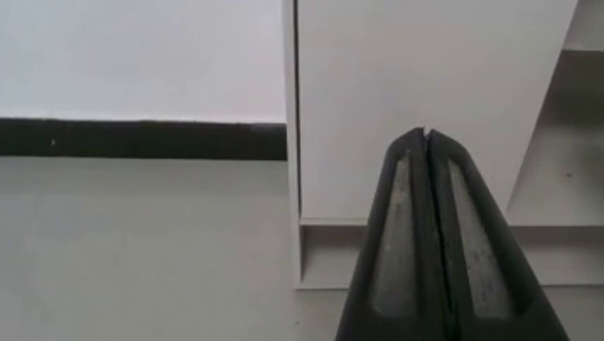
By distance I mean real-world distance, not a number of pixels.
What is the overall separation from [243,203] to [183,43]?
0.217 metres

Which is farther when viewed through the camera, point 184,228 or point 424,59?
point 184,228

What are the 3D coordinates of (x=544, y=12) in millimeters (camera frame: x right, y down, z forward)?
(188, -124, 408)

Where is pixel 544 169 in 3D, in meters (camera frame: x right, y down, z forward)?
(0.290, -0.001, 0.628)

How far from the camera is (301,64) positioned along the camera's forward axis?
1.454 ft

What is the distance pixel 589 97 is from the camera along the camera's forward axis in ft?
2.317

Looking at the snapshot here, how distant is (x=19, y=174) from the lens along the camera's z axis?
794mm

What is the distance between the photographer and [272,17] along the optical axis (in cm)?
67.7

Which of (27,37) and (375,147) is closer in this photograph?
(375,147)

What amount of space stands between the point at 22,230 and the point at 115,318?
0.609ft

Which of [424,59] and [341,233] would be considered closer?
[424,59]

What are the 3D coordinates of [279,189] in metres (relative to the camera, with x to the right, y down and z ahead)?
(-0.029, 0.026, 0.769)

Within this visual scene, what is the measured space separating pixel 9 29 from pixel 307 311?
1.597 ft

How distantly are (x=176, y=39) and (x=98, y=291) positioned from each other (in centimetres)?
31.1

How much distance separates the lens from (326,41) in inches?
16.91

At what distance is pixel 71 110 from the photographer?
774 mm

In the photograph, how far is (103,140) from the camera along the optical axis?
792 mm

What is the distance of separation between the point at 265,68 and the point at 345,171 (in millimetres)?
256

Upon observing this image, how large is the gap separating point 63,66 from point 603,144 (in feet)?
2.251

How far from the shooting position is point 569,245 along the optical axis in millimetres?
685

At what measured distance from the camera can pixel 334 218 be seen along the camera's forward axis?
56.2cm
